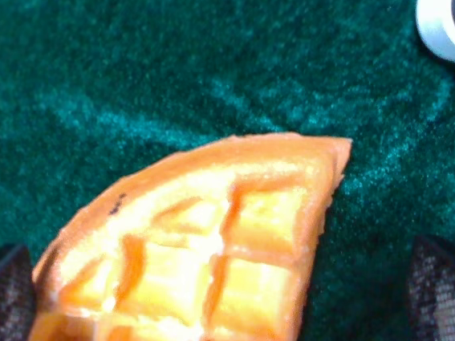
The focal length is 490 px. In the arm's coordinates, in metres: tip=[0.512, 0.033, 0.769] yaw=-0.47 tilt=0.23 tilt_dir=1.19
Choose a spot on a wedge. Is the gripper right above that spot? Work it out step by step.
Wedge: at (210, 237)
Going straight down, the gripper lands at: (214, 271)
Gap right in the picture ≈ -0.001 m
Gap up in the picture ≈ 0.008 m
Picture right, in the arm's axes = (cos(yaw), sin(yaw)) = (cos(-0.47), sin(-0.47)) = (0.892, -0.453)
Picture up, in the arm's axes = (-sin(yaw), cos(yaw)) = (0.453, 0.892)
Move = gap right × picture right + gap up × picture up = -0.001 × (0.892, -0.453) + 0.008 × (0.453, 0.892) = (0.003, 0.008) m
Goal = tip + move = (0.512, 0.033) + (0.003, 0.008) = (0.515, 0.041) m
Length of the move = √(0.003² + 0.008²) = 0.009 m
Lined up (within 0.02 m)? 0.009 < 0.02, so yes
